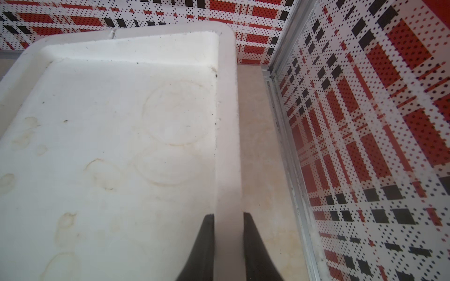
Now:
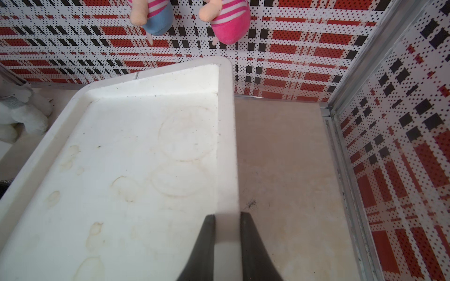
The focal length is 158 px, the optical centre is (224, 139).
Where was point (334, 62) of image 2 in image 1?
[270, 23]
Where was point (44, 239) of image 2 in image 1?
out of view
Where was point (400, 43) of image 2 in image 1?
[318, 5]
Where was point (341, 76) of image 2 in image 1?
[277, 38]
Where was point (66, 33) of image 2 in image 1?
out of view
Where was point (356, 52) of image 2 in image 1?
[288, 13]
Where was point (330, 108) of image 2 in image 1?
[271, 70]
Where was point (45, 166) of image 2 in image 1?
out of view
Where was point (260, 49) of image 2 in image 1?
[199, 5]
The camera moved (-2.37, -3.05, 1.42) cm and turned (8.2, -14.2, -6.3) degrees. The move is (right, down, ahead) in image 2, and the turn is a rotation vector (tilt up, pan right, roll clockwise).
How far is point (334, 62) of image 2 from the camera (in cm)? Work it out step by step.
In image 1: (270, 23)
Lens distortion: small, but non-square pixels can throw off triangulation
Depth by eye: about 42.9 cm
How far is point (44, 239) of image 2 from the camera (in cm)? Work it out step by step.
In image 1: out of view, so can't triangulate
Depth by eye: about 12.5 cm
